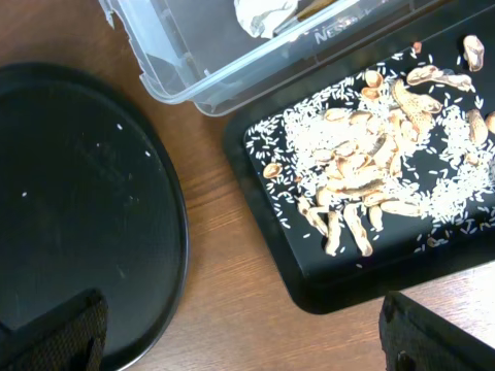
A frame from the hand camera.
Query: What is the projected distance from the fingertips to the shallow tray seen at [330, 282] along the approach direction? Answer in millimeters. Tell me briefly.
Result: About 177 mm.
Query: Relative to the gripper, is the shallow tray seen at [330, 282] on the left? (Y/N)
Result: N
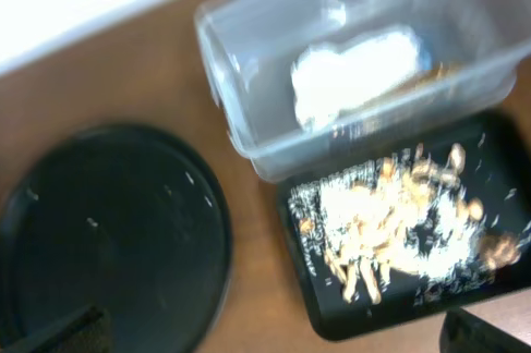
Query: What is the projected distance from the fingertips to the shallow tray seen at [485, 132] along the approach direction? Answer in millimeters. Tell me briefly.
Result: About 332 mm.
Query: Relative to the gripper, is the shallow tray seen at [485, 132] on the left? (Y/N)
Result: N
